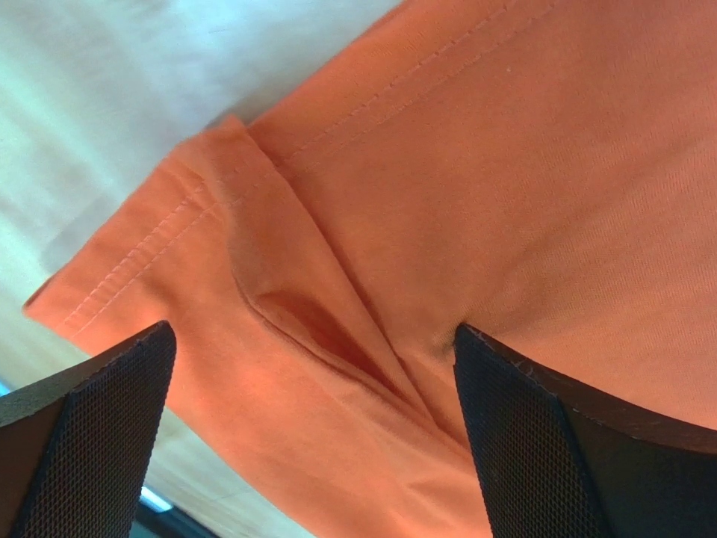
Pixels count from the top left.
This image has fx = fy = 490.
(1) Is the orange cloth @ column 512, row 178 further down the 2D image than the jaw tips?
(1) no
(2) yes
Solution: (1)
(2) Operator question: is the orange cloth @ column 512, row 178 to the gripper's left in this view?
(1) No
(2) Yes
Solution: (1)
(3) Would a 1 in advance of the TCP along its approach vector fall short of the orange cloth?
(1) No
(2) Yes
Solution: (1)
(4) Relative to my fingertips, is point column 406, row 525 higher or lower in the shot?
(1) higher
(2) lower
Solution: (2)
